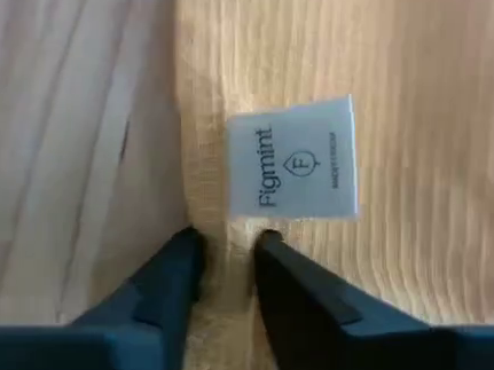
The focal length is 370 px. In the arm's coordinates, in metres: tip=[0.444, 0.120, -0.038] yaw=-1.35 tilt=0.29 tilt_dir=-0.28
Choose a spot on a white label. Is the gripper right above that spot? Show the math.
White label: at (289, 144)
Where the gripper would land: (235, 254)
Error right in the picture: about 0.013 m
Error up in the picture: about 0.032 m
Picture right, in the arm's axes = (cos(yaw), sin(yaw)) = (cos(-1.35), sin(-1.35)) = (0.219, -0.976)
Picture up, in the arm's axes = (-sin(yaw), cos(yaw)) = (0.976, 0.219)
Move = error right * picture right + error up * picture up = 0.013 * (0.219, -0.976) + 0.032 * (0.976, 0.219) = (0.034, -0.006) m
Goal = tip + move = (0.444, 0.120) + (0.034, -0.006) = (0.478, 0.114) m
Length of the move = sqrt(0.034^2 + (-0.006)^2) = 0.035 m
Lined up (within 0.02 m)? 0.035 >= 0.02, so no
